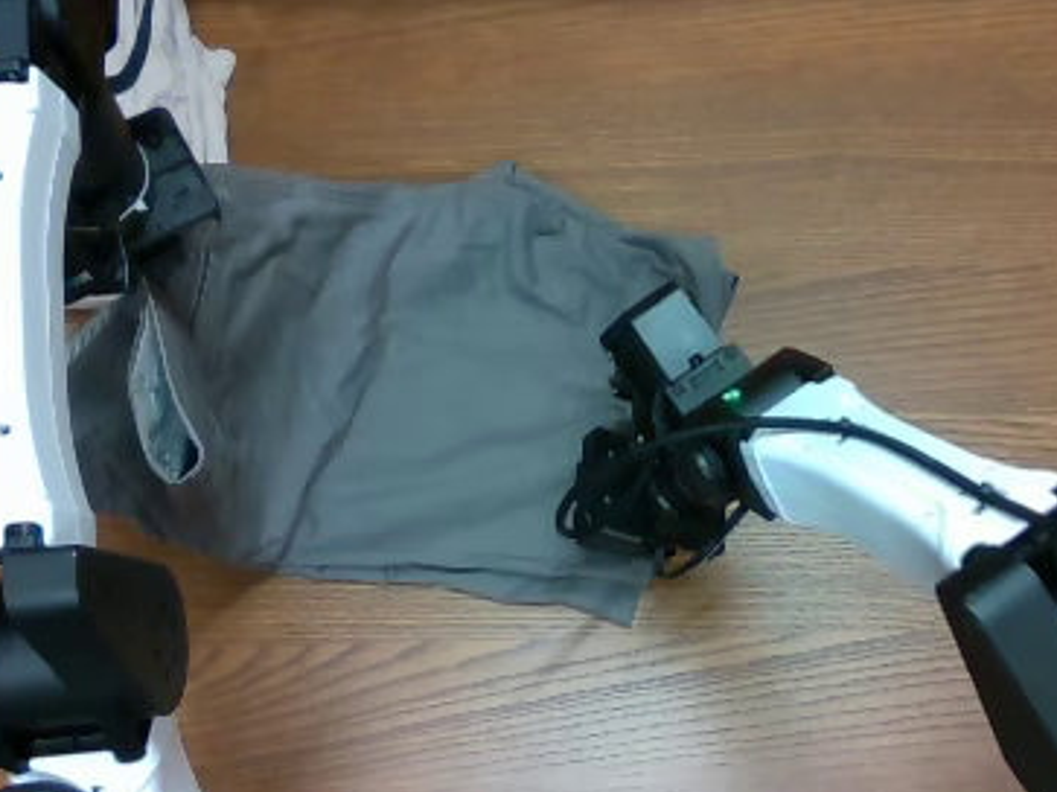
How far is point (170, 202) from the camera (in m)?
0.663
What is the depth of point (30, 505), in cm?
45.8
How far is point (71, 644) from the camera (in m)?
0.468
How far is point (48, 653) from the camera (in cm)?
47.2
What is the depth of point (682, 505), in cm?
78.6
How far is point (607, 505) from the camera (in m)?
0.814
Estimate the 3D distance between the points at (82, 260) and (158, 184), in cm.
5.3
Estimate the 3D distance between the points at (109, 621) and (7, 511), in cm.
5.2
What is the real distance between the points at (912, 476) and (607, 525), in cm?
27.9
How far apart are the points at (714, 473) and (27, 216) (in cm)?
34.2
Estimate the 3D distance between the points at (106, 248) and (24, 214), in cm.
17.4
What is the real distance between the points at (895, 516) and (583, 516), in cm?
28.2
